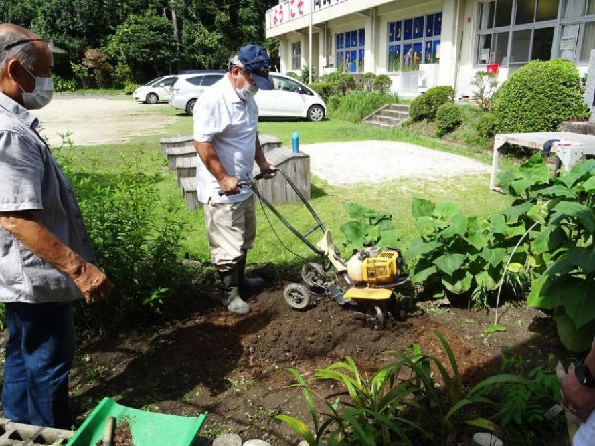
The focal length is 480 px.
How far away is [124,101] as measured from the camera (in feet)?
95.8

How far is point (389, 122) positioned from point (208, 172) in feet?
41.9

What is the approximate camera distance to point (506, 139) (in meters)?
7.17

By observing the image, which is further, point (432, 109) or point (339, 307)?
point (432, 109)

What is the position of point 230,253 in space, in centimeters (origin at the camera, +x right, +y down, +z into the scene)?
(-52, 24, 373)

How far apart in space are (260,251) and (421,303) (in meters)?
1.99

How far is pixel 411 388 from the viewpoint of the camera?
7.74ft

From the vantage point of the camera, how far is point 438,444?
2.29 m

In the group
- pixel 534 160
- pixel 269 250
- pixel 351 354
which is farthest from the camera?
pixel 269 250

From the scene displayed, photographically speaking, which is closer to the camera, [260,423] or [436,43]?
[260,423]

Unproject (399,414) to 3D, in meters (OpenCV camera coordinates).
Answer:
(0.54, 1.02, 2.54)

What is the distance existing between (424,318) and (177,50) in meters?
40.5

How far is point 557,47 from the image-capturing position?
1253cm

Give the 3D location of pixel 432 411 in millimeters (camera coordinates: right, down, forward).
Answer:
(696, 972, 2461)

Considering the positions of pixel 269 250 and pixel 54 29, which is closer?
pixel 269 250

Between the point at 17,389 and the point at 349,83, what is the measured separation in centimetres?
2007

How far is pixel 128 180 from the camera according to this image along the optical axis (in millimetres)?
3929

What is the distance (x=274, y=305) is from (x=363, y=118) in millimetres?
13943

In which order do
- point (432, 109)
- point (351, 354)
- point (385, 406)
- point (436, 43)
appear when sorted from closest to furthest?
point (385, 406) < point (351, 354) < point (432, 109) < point (436, 43)

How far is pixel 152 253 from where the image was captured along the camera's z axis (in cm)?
362

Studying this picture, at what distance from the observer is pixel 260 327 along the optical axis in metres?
3.51

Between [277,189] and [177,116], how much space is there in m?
14.0

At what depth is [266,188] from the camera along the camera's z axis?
6.87m
